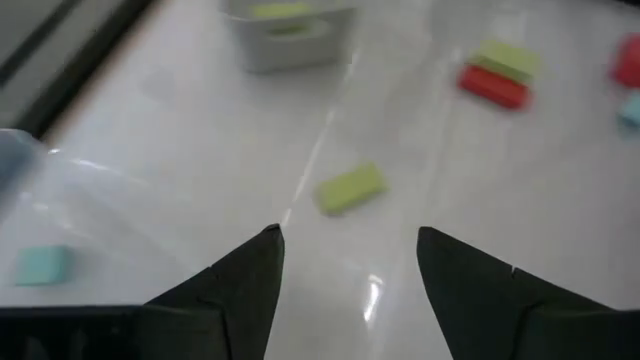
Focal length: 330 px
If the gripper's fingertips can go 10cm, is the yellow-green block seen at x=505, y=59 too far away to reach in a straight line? yes
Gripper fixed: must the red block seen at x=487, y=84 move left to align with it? yes
